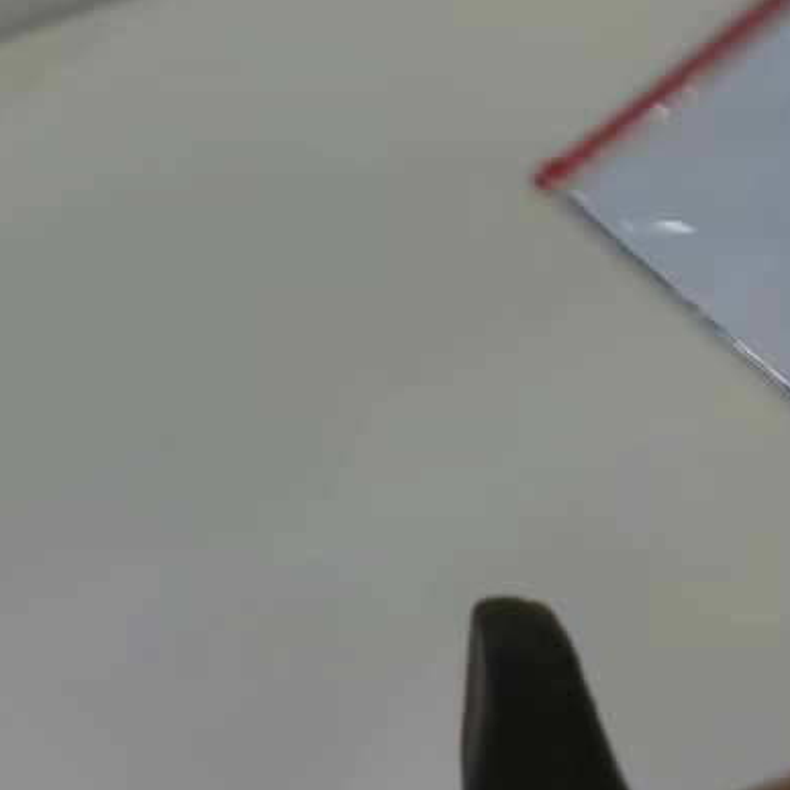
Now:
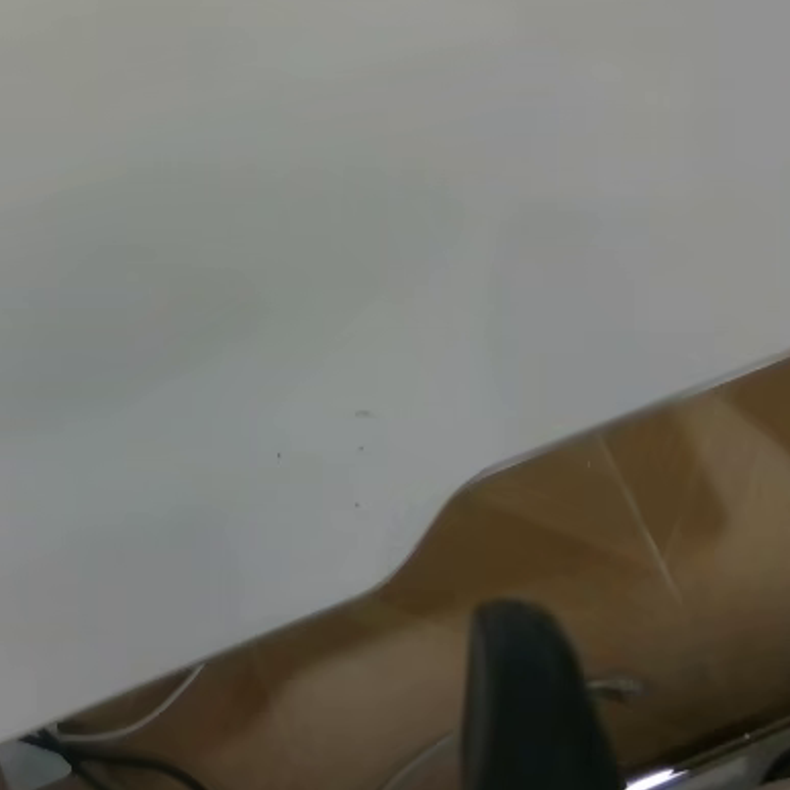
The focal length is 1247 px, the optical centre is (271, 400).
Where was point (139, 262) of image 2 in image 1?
[299, 687]
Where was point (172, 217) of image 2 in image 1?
[323, 650]
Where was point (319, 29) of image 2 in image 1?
[433, 497]
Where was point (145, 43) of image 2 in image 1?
[301, 510]
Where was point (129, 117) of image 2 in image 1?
[289, 569]
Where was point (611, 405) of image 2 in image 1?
out of view
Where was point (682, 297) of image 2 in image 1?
[732, 720]
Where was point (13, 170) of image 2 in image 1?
[202, 612]
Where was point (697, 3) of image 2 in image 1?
[730, 474]
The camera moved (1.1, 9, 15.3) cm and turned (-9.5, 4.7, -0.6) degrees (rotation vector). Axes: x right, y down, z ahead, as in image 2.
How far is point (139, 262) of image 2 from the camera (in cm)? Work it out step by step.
In image 1: (299, 687)
Lens distortion: small
Corrected for the turn = (299, 687) rotated by (9.5, -4.7, 0.6) degrees = (195, 475)
Parallax in y = 475 − 262 = 213 px
Pixels from centre = 475 − 400 = 75 px
Depth = (focal length × move down − pixels from centre × move ahead) / parallax = (1247 × 9 − 75 × 15.3) / 213 = (11223 − 1147.5) / 213 = 10075.5 / 213 = 47.3 cm
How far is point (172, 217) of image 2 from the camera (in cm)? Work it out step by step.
In image 1: (323, 650)
Lens distortion: small
Corrected for the turn = (323, 650) rotated by (9.5, -4.7, 0.6) degrees = (219, 440)
Parallax in y = 440 − 217 = 223 px
Pixels from centre = 440 − 400 = 40 px
Depth = (focal length × move down − pixels from centre × move ahead) / parallax = (1247 × 9 − 40 × 15.3) / 223 = (11223 − 612) / 223 = 10611 / 223 = 47.6 cm
